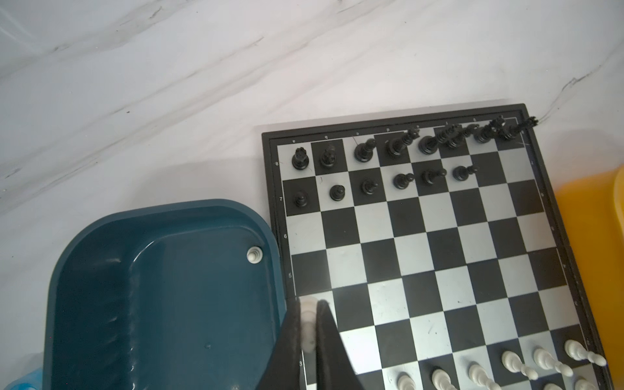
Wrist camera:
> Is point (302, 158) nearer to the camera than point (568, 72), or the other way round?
point (302, 158)
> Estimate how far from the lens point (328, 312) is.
3.3 inches
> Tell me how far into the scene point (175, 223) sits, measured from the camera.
8.2 inches
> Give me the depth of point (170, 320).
8.4 inches
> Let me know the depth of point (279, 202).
8.8 inches
